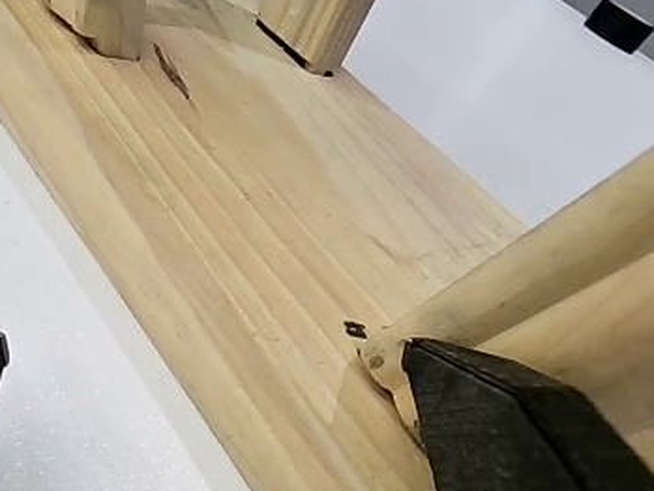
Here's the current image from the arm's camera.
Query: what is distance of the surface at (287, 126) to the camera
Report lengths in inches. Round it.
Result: 8
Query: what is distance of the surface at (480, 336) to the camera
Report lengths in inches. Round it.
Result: 4
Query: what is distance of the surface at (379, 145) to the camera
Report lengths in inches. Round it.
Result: 8
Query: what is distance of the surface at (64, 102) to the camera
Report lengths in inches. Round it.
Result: 5
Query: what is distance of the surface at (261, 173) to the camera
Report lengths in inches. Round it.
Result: 6
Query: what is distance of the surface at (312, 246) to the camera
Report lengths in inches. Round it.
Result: 6
